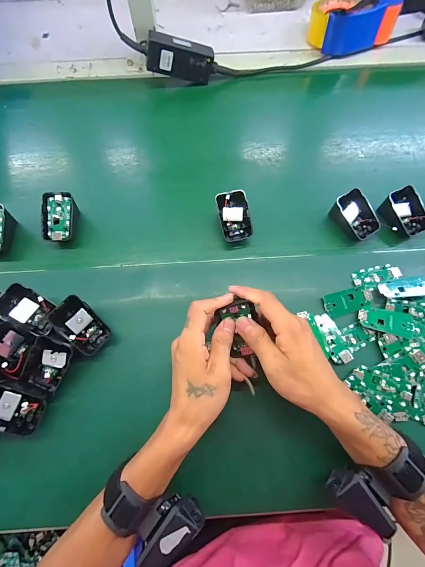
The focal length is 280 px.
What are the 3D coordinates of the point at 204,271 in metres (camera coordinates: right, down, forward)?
(-0.011, -0.017, 0.395)

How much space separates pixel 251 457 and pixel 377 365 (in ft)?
0.612

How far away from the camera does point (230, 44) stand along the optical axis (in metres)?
0.590

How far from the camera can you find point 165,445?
0.846ft

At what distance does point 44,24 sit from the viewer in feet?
2.021

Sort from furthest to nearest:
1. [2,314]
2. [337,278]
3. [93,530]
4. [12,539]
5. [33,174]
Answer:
[12,539] → [33,174] → [337,278] → [2,314] → [93,530]

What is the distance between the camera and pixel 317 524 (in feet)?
1.248

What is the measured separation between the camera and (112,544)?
25.0cm

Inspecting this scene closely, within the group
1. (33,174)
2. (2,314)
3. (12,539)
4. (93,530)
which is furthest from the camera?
(12,539)

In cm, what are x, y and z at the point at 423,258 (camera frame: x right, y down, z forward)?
(30.6, -3.6, 40.3)

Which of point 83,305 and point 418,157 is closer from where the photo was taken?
point 83,305

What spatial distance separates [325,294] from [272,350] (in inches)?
5.57

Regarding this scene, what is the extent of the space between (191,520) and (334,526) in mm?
259

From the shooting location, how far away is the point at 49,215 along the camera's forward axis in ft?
1.300

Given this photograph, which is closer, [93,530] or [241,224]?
[93,530]

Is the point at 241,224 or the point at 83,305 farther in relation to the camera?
the point at 241,224

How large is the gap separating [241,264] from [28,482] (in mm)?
359

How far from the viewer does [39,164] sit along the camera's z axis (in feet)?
1.520

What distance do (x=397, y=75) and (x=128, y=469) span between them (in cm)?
84.6

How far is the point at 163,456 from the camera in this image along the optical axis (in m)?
0.254

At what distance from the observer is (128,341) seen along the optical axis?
360 mm

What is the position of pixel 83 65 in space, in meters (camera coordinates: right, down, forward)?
(-0.256, -0.430, 0.551)

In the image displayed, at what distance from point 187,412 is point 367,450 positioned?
0.170 metres
